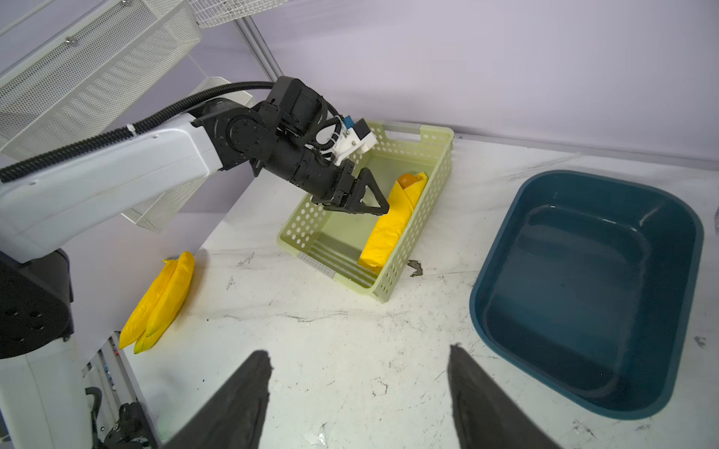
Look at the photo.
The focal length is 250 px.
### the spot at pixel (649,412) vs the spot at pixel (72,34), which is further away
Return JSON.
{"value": "spot at pixel (72,34)"}

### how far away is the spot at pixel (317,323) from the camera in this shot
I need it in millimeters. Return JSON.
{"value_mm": 422}

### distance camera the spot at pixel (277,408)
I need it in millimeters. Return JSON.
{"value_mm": 377}

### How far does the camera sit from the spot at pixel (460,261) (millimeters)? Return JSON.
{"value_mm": 388}

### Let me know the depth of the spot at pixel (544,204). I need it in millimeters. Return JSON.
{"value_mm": 373}

